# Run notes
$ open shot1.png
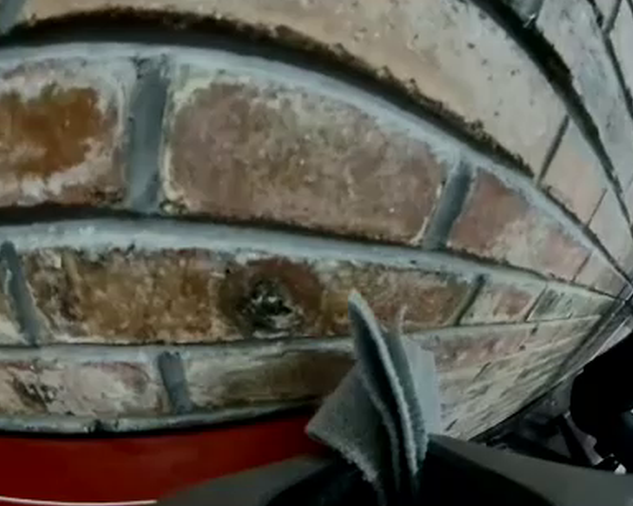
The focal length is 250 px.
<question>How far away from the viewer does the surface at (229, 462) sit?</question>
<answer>~97 mm</answer>
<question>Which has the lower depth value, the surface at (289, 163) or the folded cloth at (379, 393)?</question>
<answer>the folded cloth at (379, 393)</answer>
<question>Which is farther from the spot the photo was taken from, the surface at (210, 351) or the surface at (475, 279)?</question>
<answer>the surface at (475, 279)</answer>
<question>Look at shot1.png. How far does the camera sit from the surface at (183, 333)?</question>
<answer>~109 mm</answer>
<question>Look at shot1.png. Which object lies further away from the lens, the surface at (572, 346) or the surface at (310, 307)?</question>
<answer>the surface at (572, 346)</answer>
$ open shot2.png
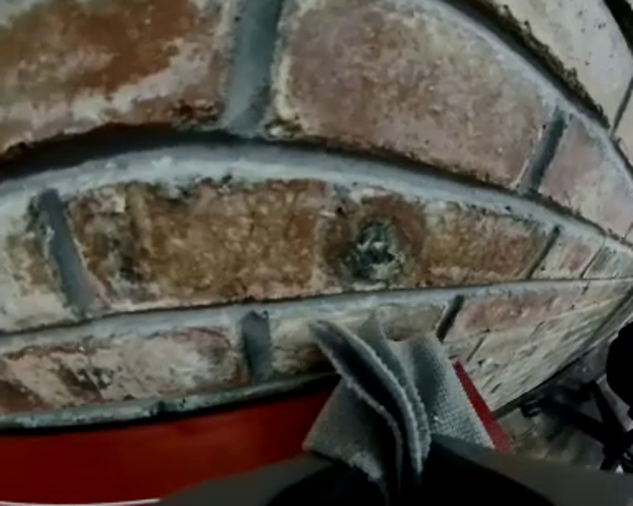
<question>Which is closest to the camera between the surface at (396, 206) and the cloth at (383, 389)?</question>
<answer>the cloth at (383, 389)</answer>
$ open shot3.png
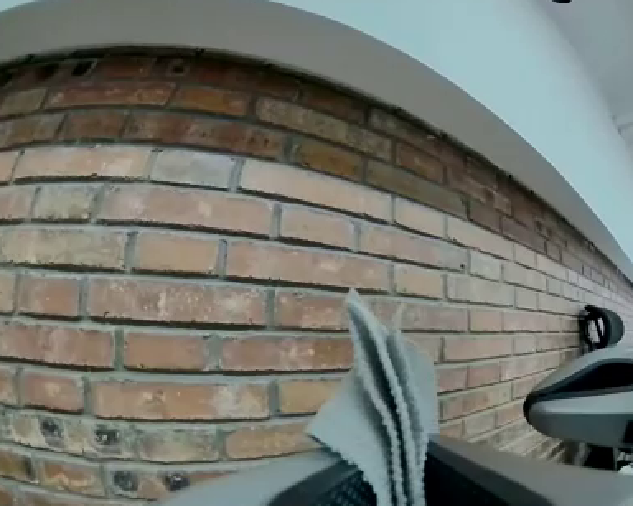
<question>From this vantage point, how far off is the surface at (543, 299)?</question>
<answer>~500 mm</answer>
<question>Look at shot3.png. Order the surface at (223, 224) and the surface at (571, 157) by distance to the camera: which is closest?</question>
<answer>the surface at (223, 224)</answer>
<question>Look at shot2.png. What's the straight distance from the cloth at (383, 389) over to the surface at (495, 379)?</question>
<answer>~359 mm</answer>
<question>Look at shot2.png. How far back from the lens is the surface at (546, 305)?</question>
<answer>~182 mm</answer>
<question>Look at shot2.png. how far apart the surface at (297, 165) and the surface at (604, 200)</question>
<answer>~220 mm</answer>
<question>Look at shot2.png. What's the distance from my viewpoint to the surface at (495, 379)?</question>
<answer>~280 mm</answer>
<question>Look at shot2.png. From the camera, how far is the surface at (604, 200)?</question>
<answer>~114 mm</answer>
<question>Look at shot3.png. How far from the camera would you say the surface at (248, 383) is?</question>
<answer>~299 mm</answer>
